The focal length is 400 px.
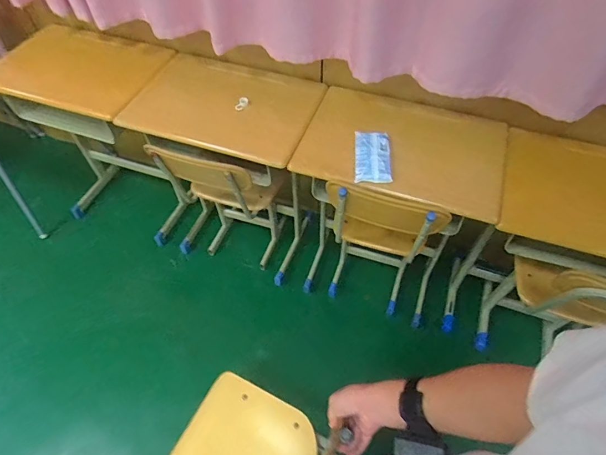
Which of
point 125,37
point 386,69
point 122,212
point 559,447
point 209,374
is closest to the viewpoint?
point 559,447

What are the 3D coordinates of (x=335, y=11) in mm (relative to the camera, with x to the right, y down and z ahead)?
(98, -644, 1182)

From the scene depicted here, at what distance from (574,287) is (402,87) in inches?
29.44

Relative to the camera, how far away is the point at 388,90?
128.0 cm

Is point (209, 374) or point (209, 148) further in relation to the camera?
point (209, 374)

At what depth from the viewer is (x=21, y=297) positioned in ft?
6.117

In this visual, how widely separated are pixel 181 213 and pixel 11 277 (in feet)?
2.805

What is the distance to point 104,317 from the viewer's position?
176.9 centimetres

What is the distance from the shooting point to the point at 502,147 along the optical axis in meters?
1.345

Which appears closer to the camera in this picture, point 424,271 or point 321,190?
point 321,190

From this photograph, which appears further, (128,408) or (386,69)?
(128,408)

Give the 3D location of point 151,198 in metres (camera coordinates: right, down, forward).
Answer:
(-0.798, -0.153, 2.101)

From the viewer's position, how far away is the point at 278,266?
1.915m

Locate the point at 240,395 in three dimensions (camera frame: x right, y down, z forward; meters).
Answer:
(-0.159, 0.432, 1.019)

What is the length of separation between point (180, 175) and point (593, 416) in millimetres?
1277

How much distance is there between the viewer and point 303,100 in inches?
54.33

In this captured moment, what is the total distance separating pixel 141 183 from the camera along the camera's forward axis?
7.013ft

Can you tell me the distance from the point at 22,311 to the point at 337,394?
1.760 m

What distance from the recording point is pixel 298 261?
193.4cm

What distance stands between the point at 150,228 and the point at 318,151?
1080 mm

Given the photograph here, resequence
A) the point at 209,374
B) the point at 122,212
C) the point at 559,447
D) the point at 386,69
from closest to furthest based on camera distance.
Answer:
the point at 559,447, the point at 386,69, the point at 209,374, the point at 122,212

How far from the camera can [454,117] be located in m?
1.312

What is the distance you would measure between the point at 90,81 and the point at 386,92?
1213 millimetres
